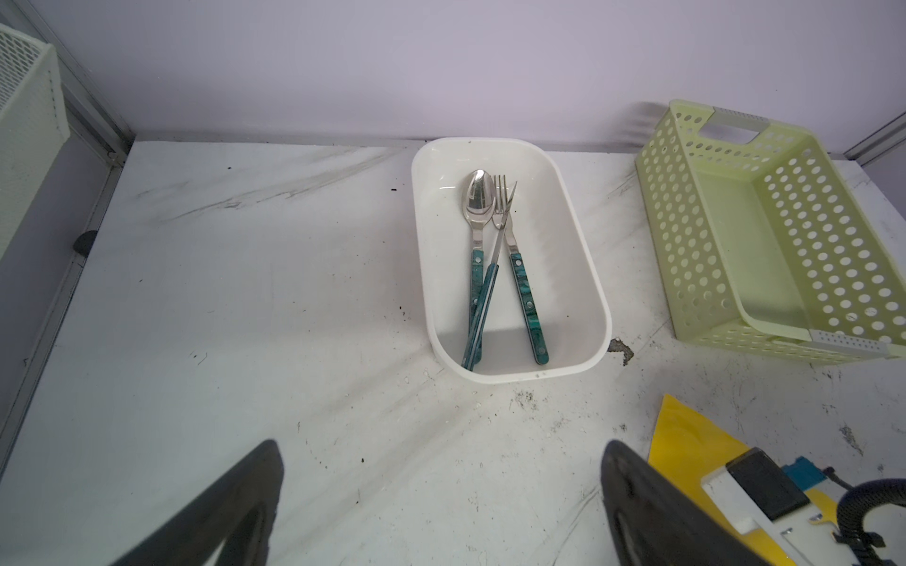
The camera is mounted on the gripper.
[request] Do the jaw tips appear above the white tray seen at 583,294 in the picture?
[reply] No.
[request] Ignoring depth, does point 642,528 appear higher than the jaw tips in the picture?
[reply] No.
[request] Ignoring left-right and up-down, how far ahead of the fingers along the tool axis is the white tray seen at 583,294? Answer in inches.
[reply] The forward offset of the white tray seen at 583,294 from the gripper's fingertips along the tool axis is 8.4in.
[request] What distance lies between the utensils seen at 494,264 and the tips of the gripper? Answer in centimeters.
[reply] Measured at the fingertips, my distance to the utensils seen at 494,264 is 25.9cm.
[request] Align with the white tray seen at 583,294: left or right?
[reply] For alignment with the white tray seen at 583,294, the direction of travel is right.
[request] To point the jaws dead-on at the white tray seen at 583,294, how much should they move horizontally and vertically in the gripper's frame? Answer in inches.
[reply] The sideways and vertical offset from the gripper's axis to the white tray seen at 583,294 is 5.5in to the right and 2.6in down.
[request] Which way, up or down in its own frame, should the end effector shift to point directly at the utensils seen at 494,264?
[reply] To aim directly at the utensils seen at 494,264, the end effector must shift, in its own frame, down.
